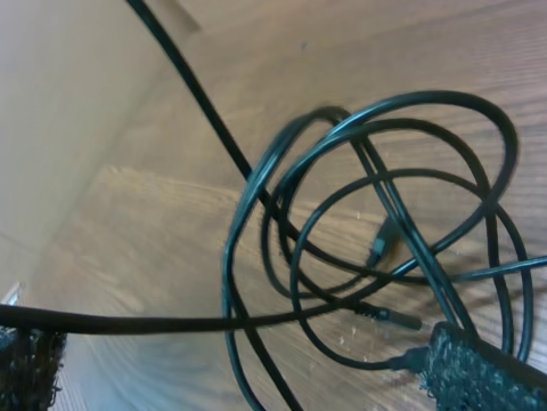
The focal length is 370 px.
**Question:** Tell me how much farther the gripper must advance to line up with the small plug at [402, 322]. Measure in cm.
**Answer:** About 10.6 cm, forward only.

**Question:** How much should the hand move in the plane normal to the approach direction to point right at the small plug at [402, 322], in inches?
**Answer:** Shift 3.7 in right and 3.5 in down.

